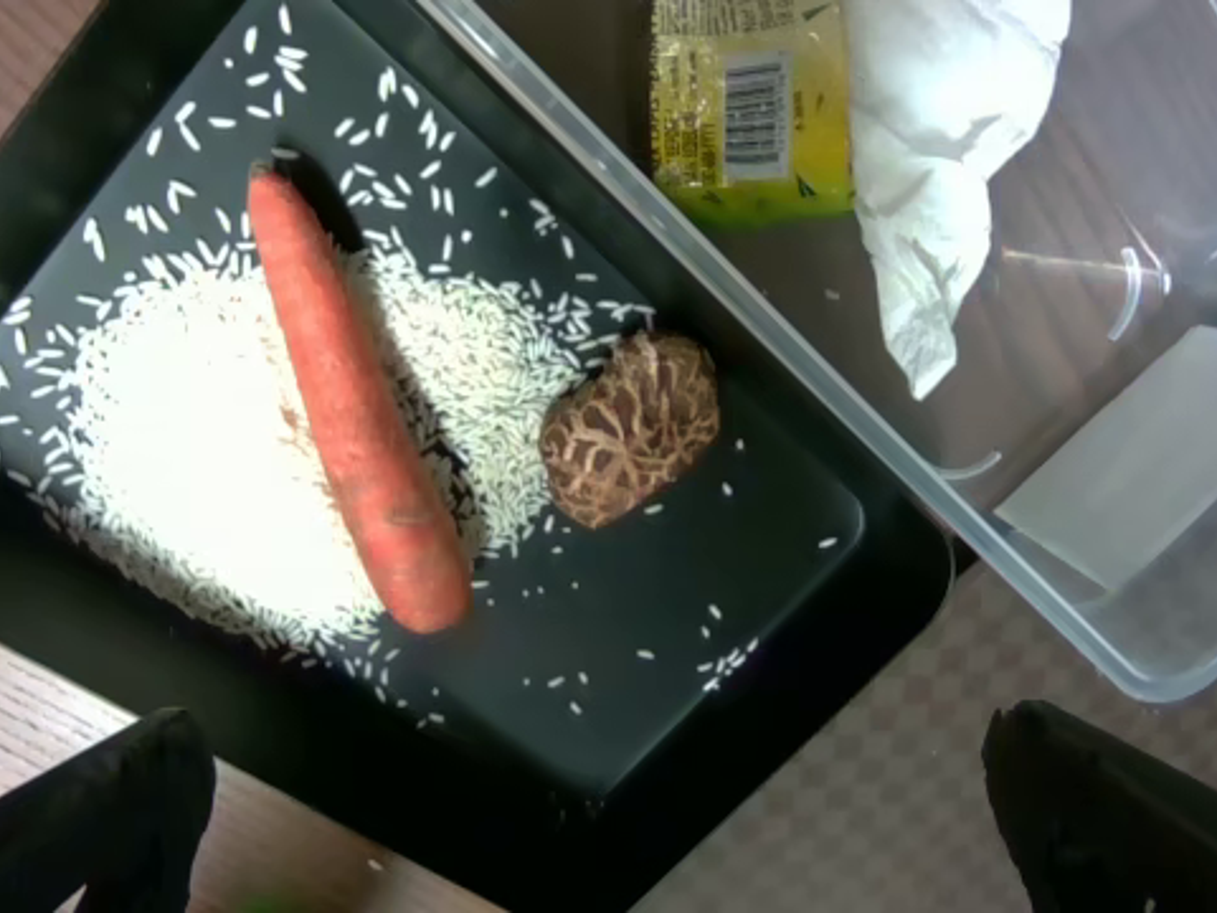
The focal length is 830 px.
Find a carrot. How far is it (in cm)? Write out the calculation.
Pixel: (401, 528)
Opposite edges: (251, 181), (444, 628)
Size in pixels = √((444 - 251)² + (628 - 181)²) = 487 px
Physical size ≈ 13.2 cm
Distance from the camera = focal length × physical size / size in pixels = 830 × 13.2 / 487 = 22.5 cm
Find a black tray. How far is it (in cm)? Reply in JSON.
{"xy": [548, 802], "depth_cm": 30.9}
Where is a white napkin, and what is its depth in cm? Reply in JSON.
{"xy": [954, 59], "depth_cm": 21.8}
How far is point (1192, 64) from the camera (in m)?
0.256
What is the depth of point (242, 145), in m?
0.215
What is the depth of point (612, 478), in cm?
24.2
